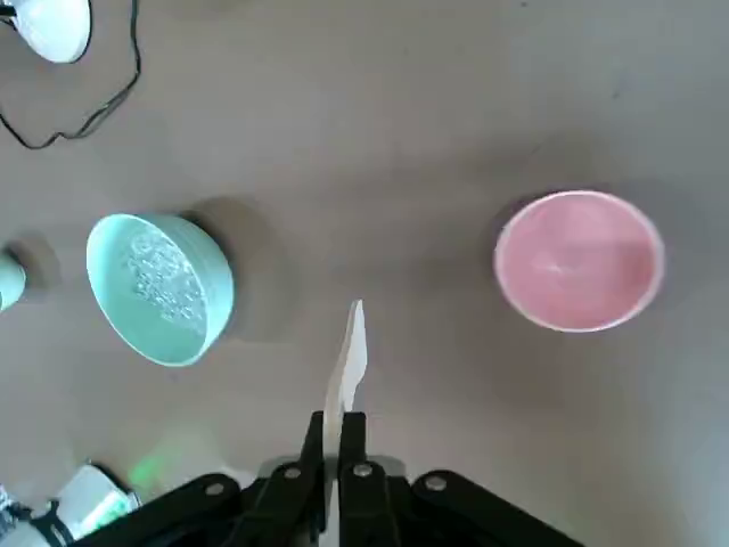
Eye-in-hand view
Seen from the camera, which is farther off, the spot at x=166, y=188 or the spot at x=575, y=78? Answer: the spot at x=166, y=188
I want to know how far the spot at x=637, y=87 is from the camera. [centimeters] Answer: ~33.8 cm
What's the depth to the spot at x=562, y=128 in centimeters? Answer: ~36.9 cm
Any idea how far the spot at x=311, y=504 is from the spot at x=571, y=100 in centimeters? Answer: ~37.0 cm
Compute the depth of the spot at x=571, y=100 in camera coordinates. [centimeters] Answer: ~35.9 cm
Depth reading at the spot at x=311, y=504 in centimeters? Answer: ~10.4 cm
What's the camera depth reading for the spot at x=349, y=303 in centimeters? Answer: ~52.8 cm
